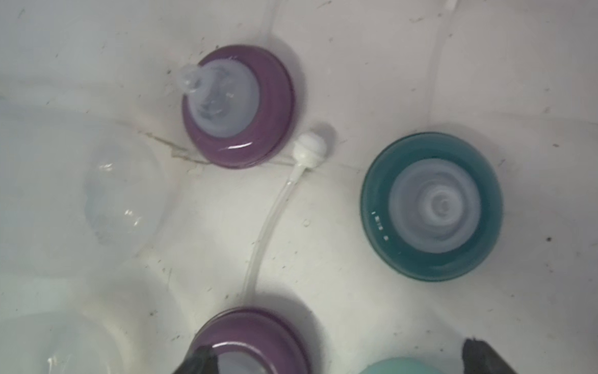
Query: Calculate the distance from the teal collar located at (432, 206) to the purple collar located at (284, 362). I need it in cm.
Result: 9.6 cm
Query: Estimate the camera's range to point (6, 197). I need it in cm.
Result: 25.9 cm
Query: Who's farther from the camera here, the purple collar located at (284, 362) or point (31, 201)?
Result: point (31, 201)
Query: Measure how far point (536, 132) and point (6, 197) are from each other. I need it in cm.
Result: 33.5 cm
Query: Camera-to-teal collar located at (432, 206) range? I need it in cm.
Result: 14.6 cm
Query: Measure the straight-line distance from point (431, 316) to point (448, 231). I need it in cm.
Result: 4.9 cm
